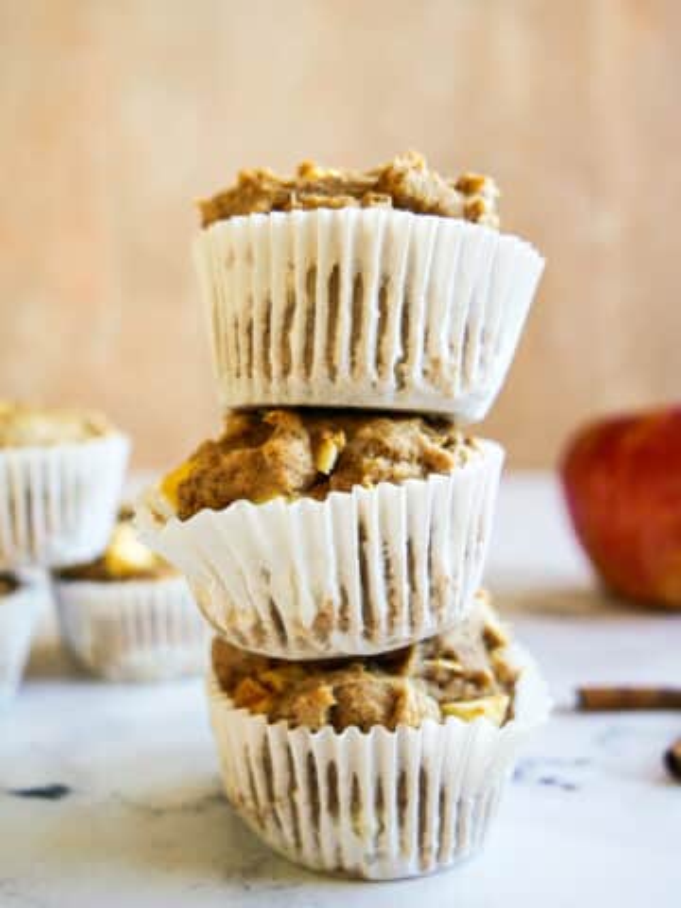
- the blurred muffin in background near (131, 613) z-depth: 19.5 inches
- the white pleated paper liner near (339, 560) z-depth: 13.7 inches
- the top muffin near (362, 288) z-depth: 14.0 inches
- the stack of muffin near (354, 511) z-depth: 13.6 inches
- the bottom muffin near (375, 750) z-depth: 13.8 inches
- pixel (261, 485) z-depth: 13.8 inches
